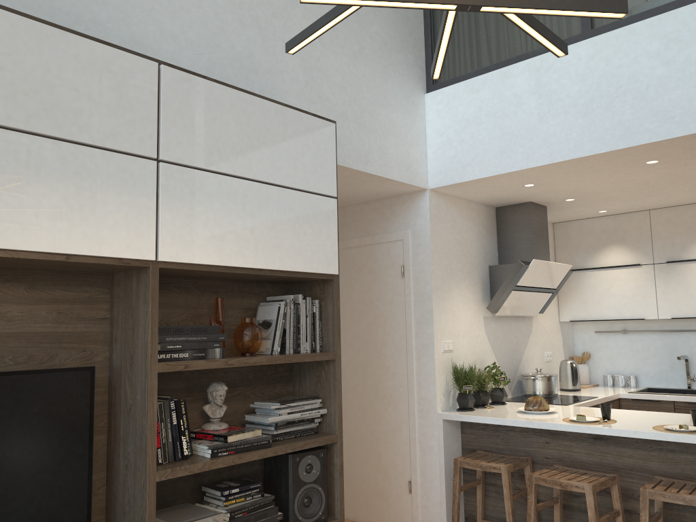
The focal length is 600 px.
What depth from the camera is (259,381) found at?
2.98 meters

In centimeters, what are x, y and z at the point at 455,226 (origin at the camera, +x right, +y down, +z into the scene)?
(80, -26, 449)

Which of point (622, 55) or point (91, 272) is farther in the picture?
point (622, 55)

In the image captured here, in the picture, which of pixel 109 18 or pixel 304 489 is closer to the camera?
pixel 109 18

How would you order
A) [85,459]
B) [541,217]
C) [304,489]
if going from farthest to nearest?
1. [541,217]
2. [304,489]
3. [85,459]

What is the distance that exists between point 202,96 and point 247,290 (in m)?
0.97

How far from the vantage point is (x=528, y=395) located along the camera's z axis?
4.82 meters

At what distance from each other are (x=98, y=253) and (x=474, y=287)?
3123 millimetres

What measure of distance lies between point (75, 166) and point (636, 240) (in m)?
4.72

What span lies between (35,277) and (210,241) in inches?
25.8

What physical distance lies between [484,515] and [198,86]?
3.27 meters

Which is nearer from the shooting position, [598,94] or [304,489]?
[304,489]

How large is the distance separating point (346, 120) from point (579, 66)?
1.42 meters

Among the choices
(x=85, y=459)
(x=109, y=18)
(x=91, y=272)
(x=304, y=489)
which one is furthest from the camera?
(x=304, y=489)

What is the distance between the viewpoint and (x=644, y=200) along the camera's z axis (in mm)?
4821

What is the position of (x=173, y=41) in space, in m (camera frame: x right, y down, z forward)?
(-0.81, -1.03, 2.81)

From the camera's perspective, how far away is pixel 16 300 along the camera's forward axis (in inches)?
86.5

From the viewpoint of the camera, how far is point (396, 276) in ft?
14.5

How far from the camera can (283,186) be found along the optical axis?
2799 mm

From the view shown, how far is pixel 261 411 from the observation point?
9.22ft

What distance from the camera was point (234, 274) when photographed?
2.61 metres

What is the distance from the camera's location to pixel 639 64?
3357 mm

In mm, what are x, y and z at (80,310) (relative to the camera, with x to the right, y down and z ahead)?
(-1049, 196, 2364)
